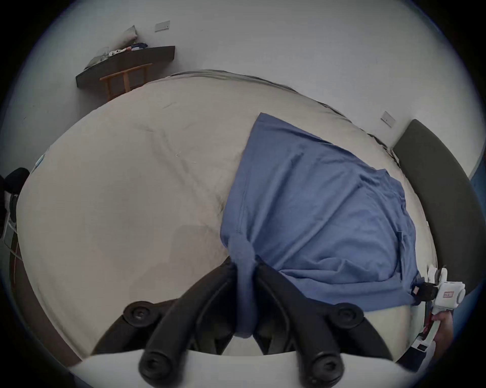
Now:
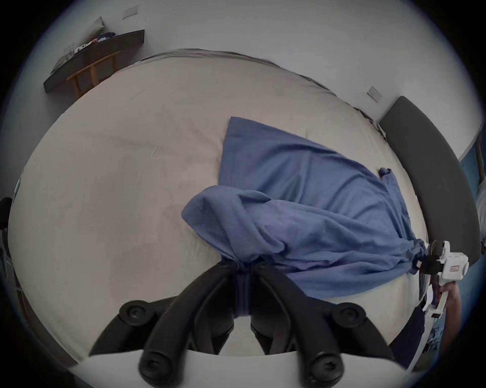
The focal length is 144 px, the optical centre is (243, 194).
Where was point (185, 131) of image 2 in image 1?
[210, 142]
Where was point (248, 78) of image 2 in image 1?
[268, 102]
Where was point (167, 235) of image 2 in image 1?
[184, 223]
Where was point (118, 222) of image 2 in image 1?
[140, 206]
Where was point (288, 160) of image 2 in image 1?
[300, 174]
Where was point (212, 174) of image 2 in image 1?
[231, 178]
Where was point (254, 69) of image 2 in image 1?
[275, 94]
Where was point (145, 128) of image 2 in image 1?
[175, 135]
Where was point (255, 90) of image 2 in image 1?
[274, 113]
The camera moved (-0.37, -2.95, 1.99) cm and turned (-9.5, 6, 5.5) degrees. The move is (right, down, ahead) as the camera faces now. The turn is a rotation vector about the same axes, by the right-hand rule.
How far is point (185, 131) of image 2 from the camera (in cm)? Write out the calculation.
Same point in image 1: (210, 142)
Lens distortion: too large to triangulate
Estimated depth: about 21.7 cm
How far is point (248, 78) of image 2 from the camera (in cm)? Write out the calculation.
Same point in image 1: (268, 102)
Lens distortion: too large to triangulate
Estimated depth: about 42.3 cm
